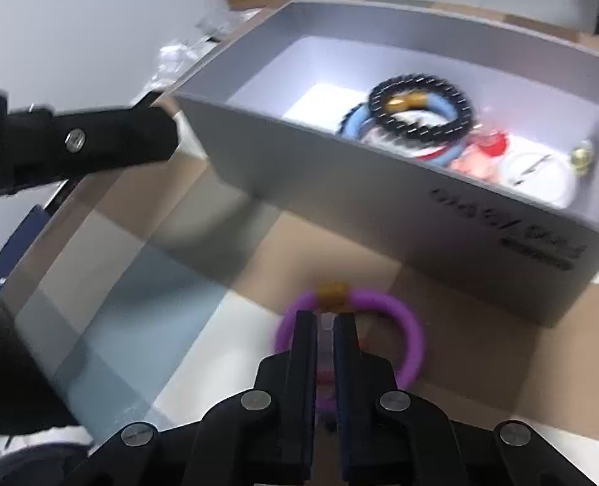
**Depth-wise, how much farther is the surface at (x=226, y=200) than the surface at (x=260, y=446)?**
13.3 cm

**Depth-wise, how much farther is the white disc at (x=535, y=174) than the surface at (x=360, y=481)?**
9.3 cm

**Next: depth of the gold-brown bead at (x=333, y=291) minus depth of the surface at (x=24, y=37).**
-51.0 cm

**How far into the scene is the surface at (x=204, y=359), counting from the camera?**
15.6 cm

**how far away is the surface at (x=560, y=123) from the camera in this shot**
14.7 cm

